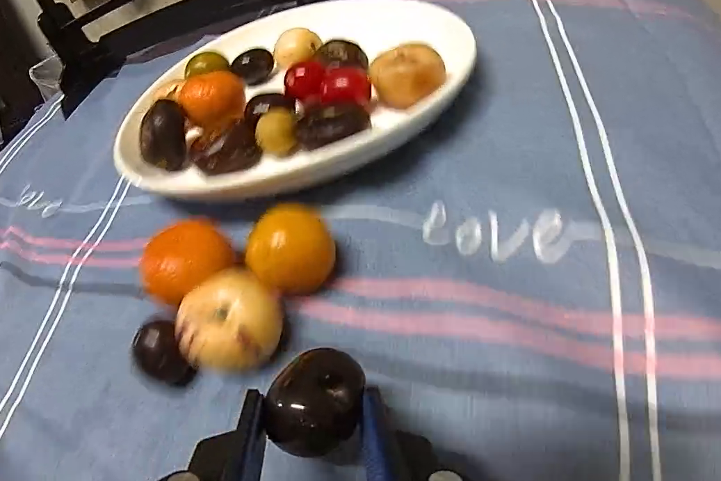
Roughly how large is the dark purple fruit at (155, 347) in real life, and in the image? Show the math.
Physical span ≈ 2.9 cm
Endpoints: (145, 323), (173, 385)
Span in the image = √((173 - 145)² + (385 - 323)²) = 68 px
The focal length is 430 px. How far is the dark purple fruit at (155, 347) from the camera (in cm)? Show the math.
Distance = focal length × physical span / span in the image = 430 × 2.9 / 68 = 18.3 cm
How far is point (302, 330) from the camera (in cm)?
17.6
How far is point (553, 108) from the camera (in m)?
0.197
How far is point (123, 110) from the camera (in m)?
0.378
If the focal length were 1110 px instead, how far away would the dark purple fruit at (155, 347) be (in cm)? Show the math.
Distance = focal length × physical span / span in the image = 1110 × 2.9 / 68 = 47.3 cm
